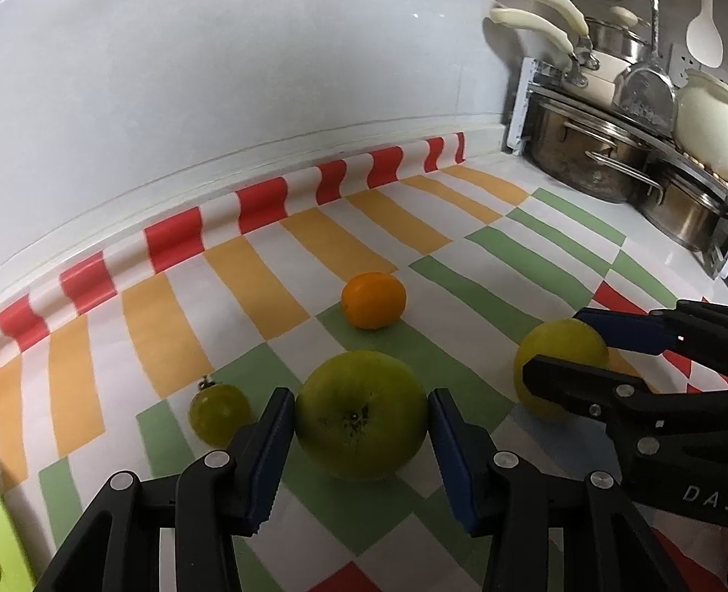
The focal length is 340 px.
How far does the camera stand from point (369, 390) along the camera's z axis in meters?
0.109

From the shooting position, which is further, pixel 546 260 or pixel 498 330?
pixel 546 260

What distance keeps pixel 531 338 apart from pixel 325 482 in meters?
0.109

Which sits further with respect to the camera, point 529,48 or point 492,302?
point 529,48

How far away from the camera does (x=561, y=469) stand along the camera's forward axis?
0.128 meters

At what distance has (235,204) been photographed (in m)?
0.233

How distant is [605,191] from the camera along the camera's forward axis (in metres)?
0.383

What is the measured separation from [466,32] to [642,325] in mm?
387

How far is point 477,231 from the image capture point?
0.917 feet

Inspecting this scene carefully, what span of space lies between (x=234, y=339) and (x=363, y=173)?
0.204 meters

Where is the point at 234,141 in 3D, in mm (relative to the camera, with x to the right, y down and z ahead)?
(-101, -122, 232)

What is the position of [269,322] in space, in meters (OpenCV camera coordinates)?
(-0.055, 0.015, 0.190)

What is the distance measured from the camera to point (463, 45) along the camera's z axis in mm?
319

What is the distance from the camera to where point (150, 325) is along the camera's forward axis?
0.599ft

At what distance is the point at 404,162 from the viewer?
33.8cm

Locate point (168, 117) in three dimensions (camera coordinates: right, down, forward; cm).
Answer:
(-13.6, -12.6, 18.3)

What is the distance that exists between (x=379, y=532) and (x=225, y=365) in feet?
0.371

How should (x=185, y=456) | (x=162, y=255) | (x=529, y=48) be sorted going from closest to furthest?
(x=185, y=456)
(x=162, y=255)
(x=529, y=48)

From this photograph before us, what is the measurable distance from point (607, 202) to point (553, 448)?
432mm

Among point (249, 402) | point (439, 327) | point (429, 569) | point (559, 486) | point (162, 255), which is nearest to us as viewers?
point (559, 486)

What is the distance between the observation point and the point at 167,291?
0.205 m

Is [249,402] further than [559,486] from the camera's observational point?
Yes

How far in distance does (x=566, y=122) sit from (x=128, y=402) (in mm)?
521
